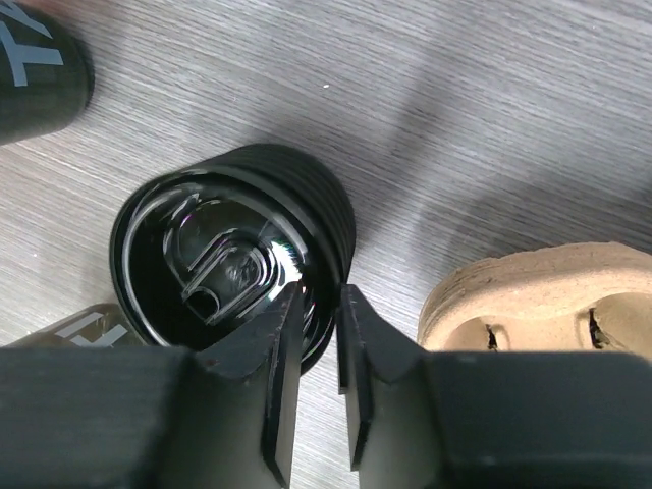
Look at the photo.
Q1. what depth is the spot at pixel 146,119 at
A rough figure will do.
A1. 23 centimeters

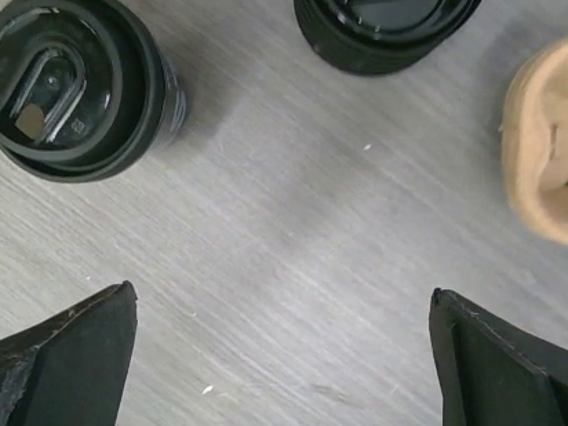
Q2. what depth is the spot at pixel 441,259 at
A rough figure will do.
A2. 34 centimeters

